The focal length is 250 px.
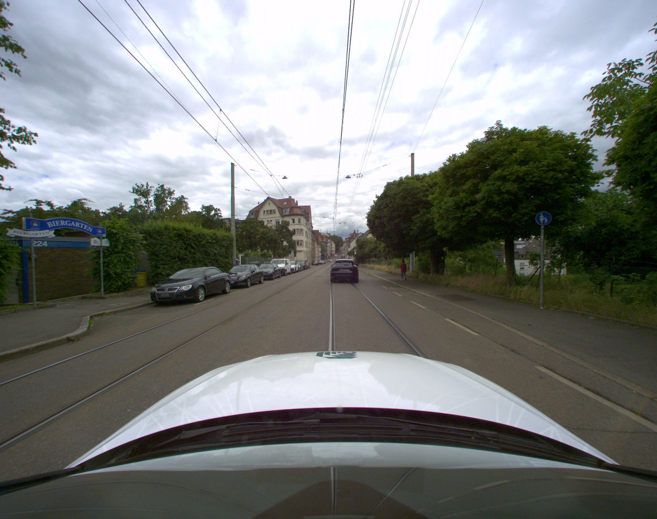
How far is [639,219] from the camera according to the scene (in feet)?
16.0

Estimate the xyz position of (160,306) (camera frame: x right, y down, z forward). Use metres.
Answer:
(-6.68, 1.84, 9.49)

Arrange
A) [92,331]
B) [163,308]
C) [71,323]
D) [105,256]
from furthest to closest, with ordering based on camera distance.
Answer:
[105,256], [163,308], [71,323], [92,331]

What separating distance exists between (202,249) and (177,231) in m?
2.52

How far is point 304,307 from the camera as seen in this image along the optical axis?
8119mm

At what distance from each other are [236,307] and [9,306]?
7.20m

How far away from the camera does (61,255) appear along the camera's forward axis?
434 inches

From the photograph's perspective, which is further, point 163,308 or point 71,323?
point 163,308

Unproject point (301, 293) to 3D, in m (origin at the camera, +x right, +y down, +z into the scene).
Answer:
(-1.52, 1.65, 11.70)

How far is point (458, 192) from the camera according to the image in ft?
29.6

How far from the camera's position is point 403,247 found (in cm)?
1818

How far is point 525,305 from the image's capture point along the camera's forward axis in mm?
7829

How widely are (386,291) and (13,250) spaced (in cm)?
1351

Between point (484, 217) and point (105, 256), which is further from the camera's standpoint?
point (105, 256)

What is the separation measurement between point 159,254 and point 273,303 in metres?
8.51

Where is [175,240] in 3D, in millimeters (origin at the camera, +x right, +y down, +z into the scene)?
(-9184, -1018, 14276)

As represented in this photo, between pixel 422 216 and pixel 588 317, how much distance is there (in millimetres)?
8596

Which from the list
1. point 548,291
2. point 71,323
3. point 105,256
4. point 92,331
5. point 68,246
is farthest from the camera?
point 68,246

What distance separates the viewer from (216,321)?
635 cm

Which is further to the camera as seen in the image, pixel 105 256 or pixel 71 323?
pixel 105 256

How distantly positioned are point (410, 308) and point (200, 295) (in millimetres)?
8102

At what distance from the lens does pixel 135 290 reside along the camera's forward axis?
1230 centimetres

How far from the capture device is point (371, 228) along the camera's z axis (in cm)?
1821
